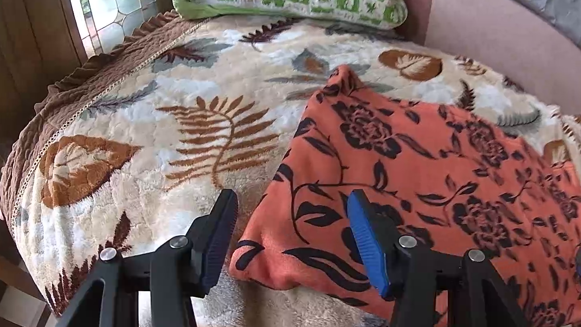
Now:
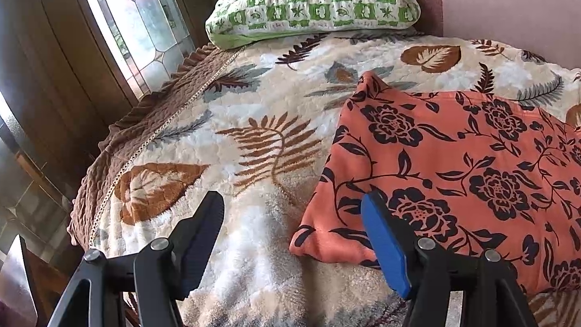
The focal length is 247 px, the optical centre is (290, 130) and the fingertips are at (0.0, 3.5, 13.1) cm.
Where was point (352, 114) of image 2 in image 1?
[321, 108]
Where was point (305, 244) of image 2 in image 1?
[251, 266]
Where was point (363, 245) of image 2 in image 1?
[327, 275]
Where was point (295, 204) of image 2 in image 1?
[238, 214]
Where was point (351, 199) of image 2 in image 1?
[315, 206]
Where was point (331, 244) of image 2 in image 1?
[285, 268]
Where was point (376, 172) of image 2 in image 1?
[347, 179]
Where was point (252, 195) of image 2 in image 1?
[185, 196]
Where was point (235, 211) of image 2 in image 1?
[163, 211]
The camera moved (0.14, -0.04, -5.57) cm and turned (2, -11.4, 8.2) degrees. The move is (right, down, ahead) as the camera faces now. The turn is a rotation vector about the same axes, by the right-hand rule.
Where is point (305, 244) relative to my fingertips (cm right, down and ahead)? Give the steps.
In image 1: (251, 266)
Lens distortion: too large to triangulate
Depth by eye ≈ 17.9 cm
Right of the camera ≈ 1.2 cm
Down from the camera ≈ 8.9 cm
From the fingertips = (right, down, depth) - fingertips = (1.2, 8.9, 17.9) - (0.0, 3.5, 13.1) = (1.2, 5.4, 4.8) cm
Is that point where the fingertips would close? no
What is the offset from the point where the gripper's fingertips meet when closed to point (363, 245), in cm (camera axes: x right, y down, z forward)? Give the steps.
In image 1: (327, 275)
Lens distortion: too large to triangulate
Depth by eye ≈ 16.3 cm
Right of the camera ≈ 5.4 cm
Down from the camera ≈ 8.5 cm
From the fingertips = (right, down, depth) - fingertips = (5.4, 8.5, 16.3) - (0.0, 3.5, 13.1) = (5.4, 5.0, 3.2) cm
Is that point where the fingertips would close? no
